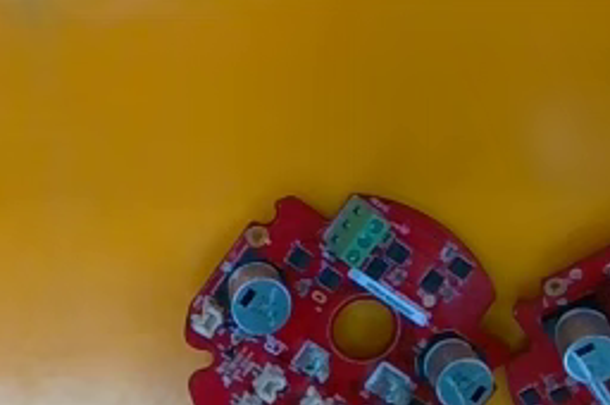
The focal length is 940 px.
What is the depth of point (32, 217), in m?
0.267
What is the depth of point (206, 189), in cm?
26.4
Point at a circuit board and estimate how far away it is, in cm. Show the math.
Position in the image: (284, 396)
Edges: (206, 350), (492, 341)
Apparent span = sqrt((492 - 206)^2 + (350 - 341)^2) = 286 px
Real span ≈ 8.5 cm
Distance = focal length * real span / apparent span = 940 * 8.5 / 286 = 27.9 cm
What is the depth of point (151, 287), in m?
0.274
